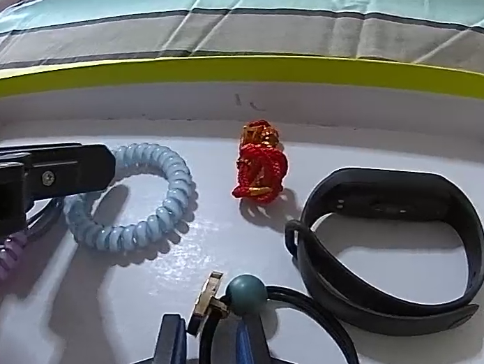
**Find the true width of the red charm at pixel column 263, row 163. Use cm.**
1.8

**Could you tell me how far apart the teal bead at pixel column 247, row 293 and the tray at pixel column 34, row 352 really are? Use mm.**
81

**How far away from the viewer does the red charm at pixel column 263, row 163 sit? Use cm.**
14.9

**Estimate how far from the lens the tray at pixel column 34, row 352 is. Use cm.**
14.4

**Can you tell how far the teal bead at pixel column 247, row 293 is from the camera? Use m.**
0.129

